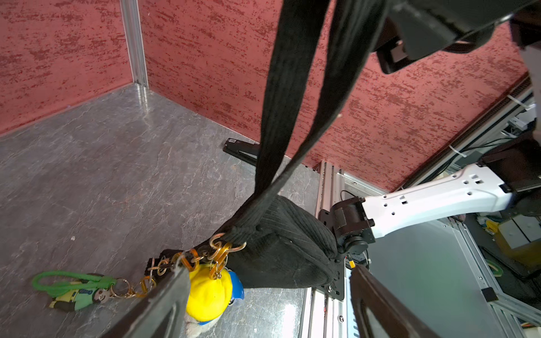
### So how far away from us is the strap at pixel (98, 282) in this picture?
0.291m

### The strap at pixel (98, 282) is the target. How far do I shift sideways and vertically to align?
Left 0.260m; down 0.190m

